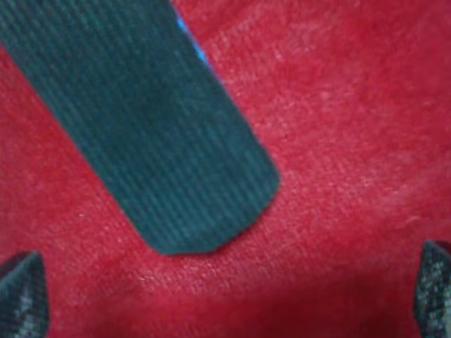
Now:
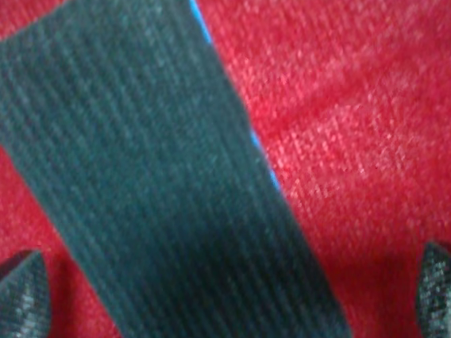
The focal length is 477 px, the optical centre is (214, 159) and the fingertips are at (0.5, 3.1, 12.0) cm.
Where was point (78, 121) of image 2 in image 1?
[48, 14]
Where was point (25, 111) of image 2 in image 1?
[13, 12]
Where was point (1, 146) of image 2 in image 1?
[2, 43]
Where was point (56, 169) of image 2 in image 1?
[40, 53]
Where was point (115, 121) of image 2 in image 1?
[74, 11]
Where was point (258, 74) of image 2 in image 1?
out of view
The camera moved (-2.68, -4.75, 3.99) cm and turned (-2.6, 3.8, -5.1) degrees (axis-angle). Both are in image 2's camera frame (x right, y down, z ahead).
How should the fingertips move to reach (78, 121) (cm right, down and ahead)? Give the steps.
Same point in image 1: (48, 14)
Lens distortion: small
Corrected for the turn = (48, 14) rotated by (2.6, -3.8, 5.1) degrees = (24, -30)
Parallax in y = -30 - 121 = -151 px
Pixels from centre = -30 - 159 = -189 px
Depth = (focal length × move down - pixels from centre × move ahead) / parallax = (477 × (-4.75) - (-189) × 3.99) / (-151) = (-2265.75 - (-754.11)) / (-151) = -1511.64 / (-151) = 10.0 cm
Right of the camera = (x - centre x) × depth / focal length = (78 - 214) × 10.0 / 477 = -2.9 cm
Down from the camera = (y - centre y) × depth / focal length = (121 - 159) × 10.0 / 477 = -0.8 cm
Offset = (right, down, depth) - fingertips = (-2.9, -0.8, 10.0) - (0.5, 3.1, 12.0) = (-3.4, -3.9, -2.0) cm
Would the fingertips close on that exact spot? no
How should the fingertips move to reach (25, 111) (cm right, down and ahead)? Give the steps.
Same point in image 1: (13, 12)
Lens distortion: small
Corrected for the turn = (13, 12) rotated by (2.6, -3.8, 5.1) degrees = (-13, -37)
Parallax in y = -37 - 111 = -148 px
Pixels from centre = -37 - 159 = -196 px
Depth = (focal length × move down - pixels from centre × move ahead) / parallax = (477 × (-4.75) - (-196) × 3.99) / (-148) = (-2265.75 - (-782.04)) / (-148) = -1483.71 / (-148) = 10.0 cm
Right of the camera = (x - centre x) × depth / focal length = (25 - 214) × 10.0 / 477 = -4.0 cm
Down from the camera = (y - centre y) × depth / focal length = (111 - 159) × 10.0 / 477 = -1.0 cm
Offset = (right, down, depth) - fingertips = (-4.0, -1.0, 10.0) - (0.5, 3.1, 12.0) = (-4.5, -4.1, -2.0) cm
Would the fingertips close on that exact spot? no
